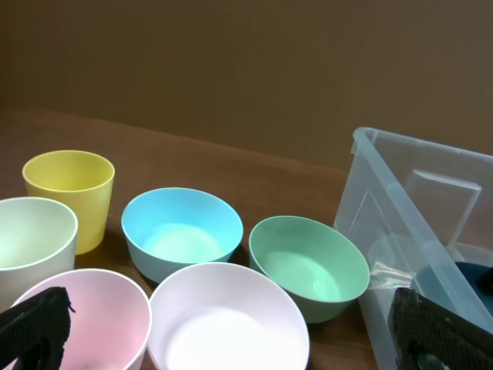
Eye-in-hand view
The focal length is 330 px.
To aim at the pink bowl located at (111, 319), where should the TCP go, across and up or down in m? -> left: 0.079 meters; down: 0.104 meters
If I wanted my jaws lined up with the blue bowl located at (182, 225), how far would I slide sideways in m? -> left: 0.058 meters
Which way must you shift to be aligned with the yellow cup located at (68, 175): left or right? -> left
Let me know the depth of the blue bowl located at (182, 225). Measure in m. -> around 0.388 meters
Would the hand remain short of the yellow cup located at (68, 175) following a 0.36 meters forward move along its axis? -> no
What's the depth to the pink bowl located at (111, 319) in m? -> around 0.219 meters
